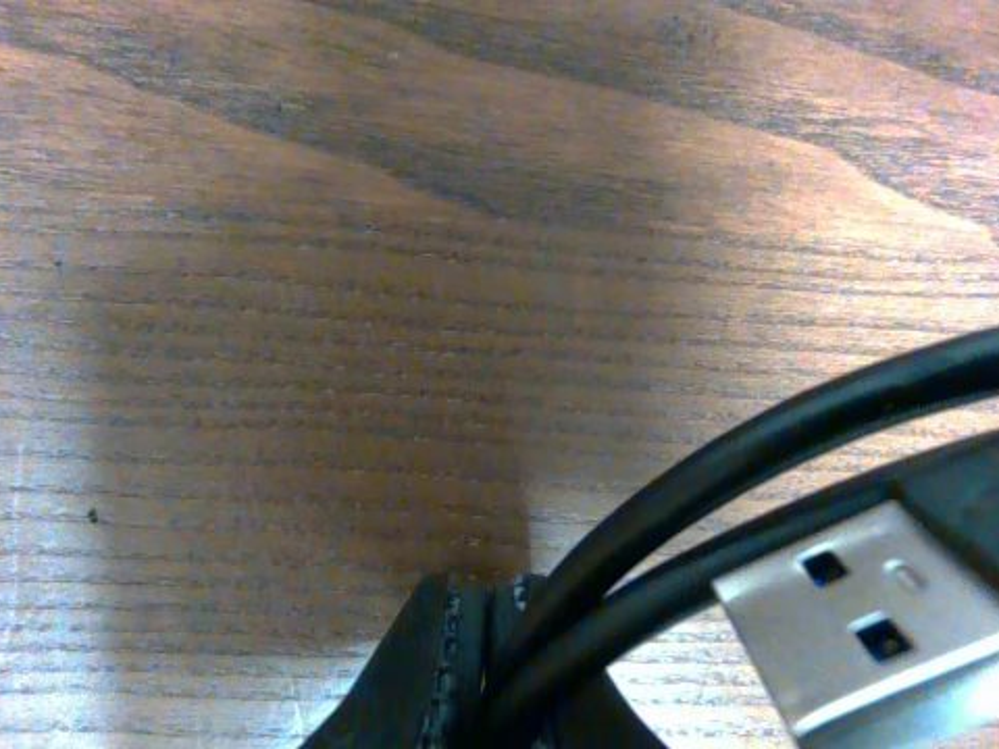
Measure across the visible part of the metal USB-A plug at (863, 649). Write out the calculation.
Actual size ~ 2.0 cm
Edge pixels: (768, 692), (992, 591)
Size in the image = sqrt((992 - 768)**2 + (692 - 591)**2) = 246 px
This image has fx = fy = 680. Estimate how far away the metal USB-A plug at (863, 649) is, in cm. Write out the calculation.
Depth = focal length * actual size / size in the image = 680 * 2.0 / 246 = 5.5 cm
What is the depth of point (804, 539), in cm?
6.3
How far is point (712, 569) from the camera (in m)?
0.066
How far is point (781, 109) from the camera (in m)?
0.097
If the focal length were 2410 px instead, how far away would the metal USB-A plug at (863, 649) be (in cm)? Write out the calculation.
Depth = focal length * actual size / size in the image = 2410 * 2.0 / 246 = 19.6 cm
